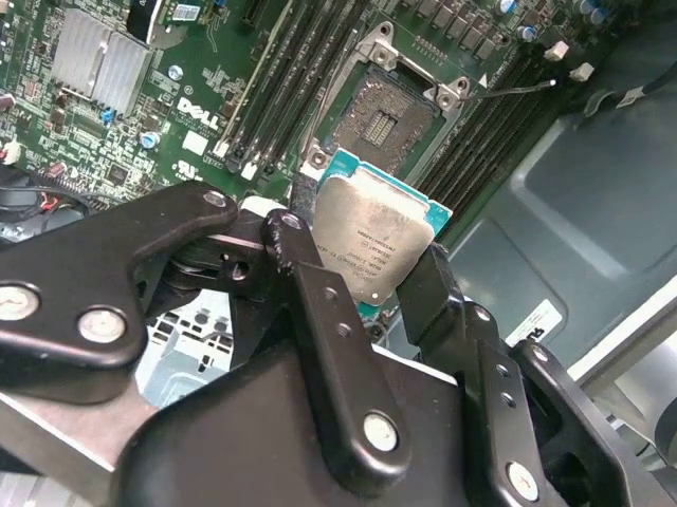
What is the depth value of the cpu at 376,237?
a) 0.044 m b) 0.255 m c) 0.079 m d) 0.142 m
d
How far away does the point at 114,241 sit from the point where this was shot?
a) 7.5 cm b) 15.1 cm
a
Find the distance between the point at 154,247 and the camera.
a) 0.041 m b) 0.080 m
b
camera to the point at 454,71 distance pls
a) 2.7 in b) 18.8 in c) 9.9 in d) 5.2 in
c
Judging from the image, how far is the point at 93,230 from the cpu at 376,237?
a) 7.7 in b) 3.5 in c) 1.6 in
b
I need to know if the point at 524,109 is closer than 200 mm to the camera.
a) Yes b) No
b
